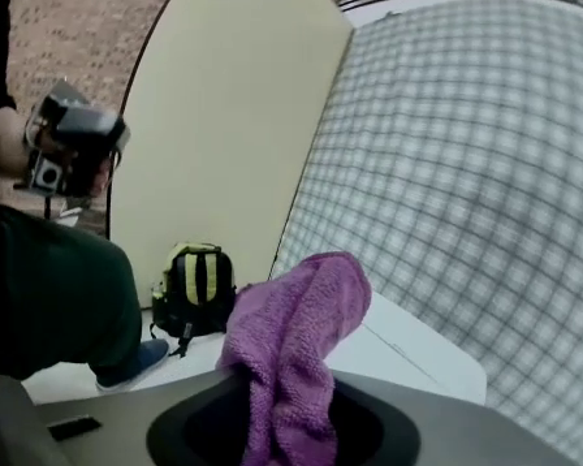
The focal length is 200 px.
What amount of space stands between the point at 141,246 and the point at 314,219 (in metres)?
0.790

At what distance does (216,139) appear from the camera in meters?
0.778

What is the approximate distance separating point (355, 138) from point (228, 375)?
0.948 meters

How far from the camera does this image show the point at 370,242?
2.290 ft

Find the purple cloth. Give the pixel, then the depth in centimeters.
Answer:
[289,369], 7.6 centimeters

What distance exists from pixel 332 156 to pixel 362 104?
0.913 ft

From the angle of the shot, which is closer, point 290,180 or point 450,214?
point 450,214

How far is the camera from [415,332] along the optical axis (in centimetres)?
37.9

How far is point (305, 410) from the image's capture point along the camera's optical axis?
63 millimetres

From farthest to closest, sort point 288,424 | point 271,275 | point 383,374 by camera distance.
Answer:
point 271,275
point 383,374
point 288,424

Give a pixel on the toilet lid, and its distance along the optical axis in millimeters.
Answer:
(422, 348), 328 millimeters

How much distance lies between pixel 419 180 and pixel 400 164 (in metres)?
0.097

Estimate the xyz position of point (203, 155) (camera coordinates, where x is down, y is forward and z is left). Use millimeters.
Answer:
(-328, 766, 356)

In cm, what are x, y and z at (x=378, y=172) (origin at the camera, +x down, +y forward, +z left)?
(-23.6, 71.5, -32.4)

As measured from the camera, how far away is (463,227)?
0.460m

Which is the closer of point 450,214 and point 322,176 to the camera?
point 450,214

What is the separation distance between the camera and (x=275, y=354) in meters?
0.084

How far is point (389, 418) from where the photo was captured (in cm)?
4.3

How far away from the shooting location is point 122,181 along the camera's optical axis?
0.599 m
